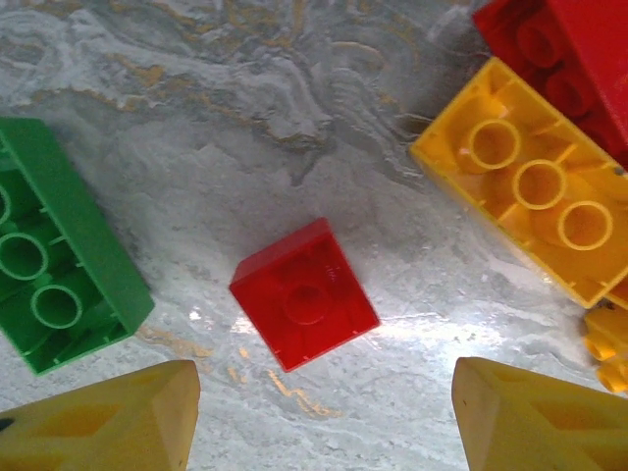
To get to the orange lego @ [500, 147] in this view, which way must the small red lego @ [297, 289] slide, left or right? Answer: Right
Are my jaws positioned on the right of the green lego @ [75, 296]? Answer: Yes
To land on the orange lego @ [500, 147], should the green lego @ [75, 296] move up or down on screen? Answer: Up
